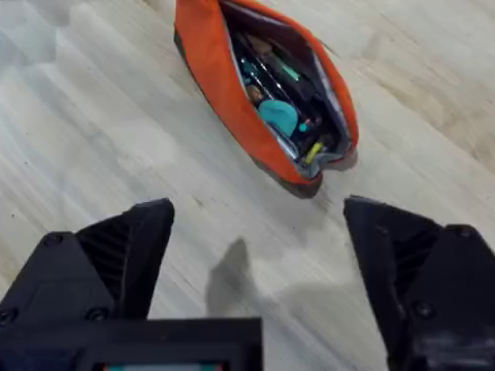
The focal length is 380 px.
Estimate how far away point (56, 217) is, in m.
0.388
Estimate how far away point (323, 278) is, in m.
0.351
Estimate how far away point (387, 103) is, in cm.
37.9
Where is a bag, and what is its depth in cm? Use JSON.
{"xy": [262, 67], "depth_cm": 36.2}
